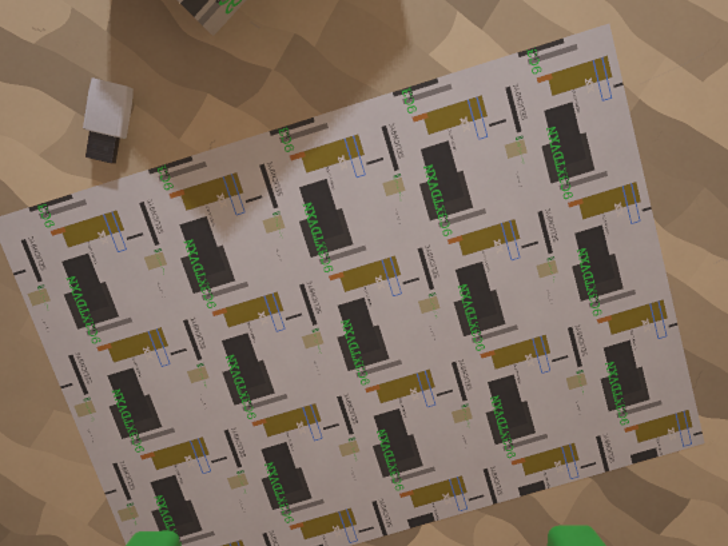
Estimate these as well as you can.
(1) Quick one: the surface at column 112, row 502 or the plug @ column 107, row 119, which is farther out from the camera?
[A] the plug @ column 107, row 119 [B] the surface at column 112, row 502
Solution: B
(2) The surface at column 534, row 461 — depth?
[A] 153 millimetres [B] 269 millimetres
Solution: B
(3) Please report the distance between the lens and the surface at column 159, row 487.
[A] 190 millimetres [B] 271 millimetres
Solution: B
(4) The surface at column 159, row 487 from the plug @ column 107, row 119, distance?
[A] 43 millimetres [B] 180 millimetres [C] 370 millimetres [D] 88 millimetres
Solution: B
